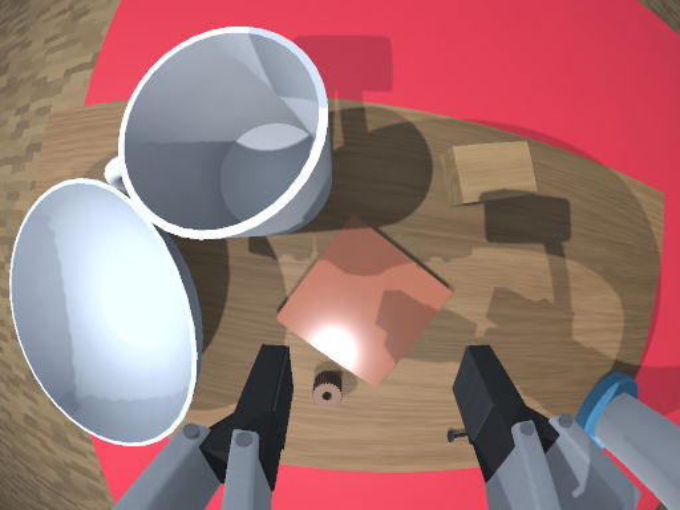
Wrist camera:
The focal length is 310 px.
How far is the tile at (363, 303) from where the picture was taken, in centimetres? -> 20.4cm
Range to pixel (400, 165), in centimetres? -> 20.7cm
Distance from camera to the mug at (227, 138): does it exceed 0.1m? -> Yes
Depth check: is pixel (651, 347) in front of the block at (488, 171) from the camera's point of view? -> No
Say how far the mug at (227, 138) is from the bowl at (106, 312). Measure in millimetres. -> 174mm
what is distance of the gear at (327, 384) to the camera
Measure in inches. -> 7.8in
